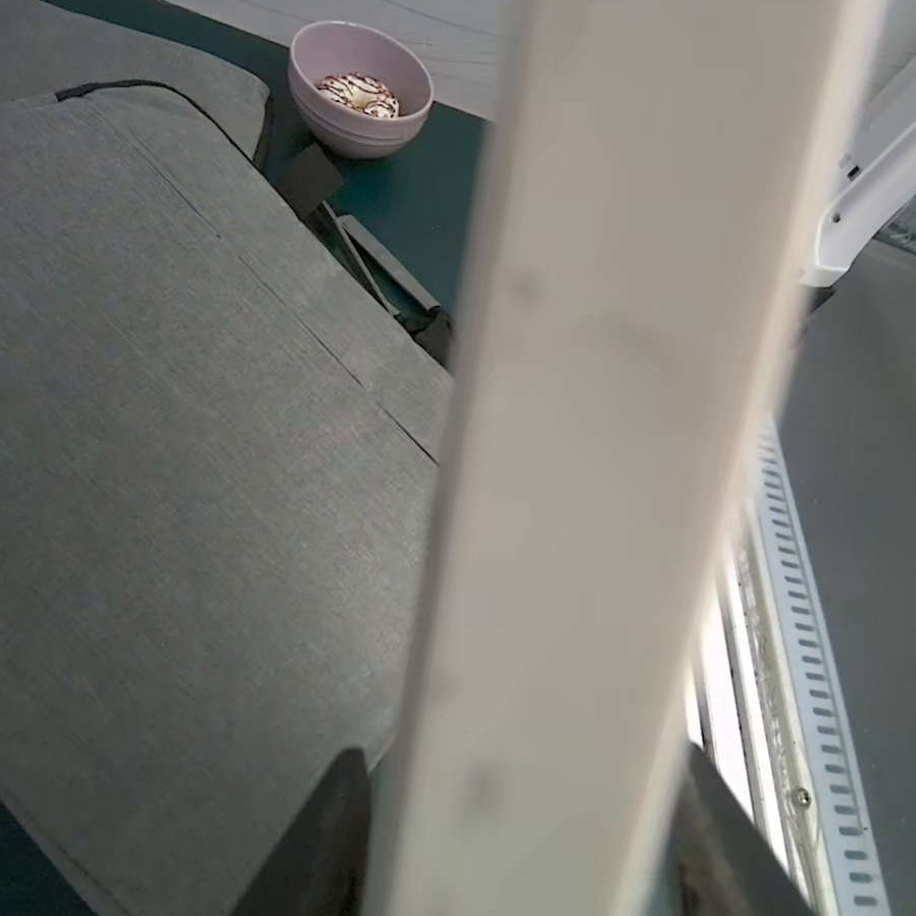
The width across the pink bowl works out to twelve centimetres.
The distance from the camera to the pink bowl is fifty-six centimetres.
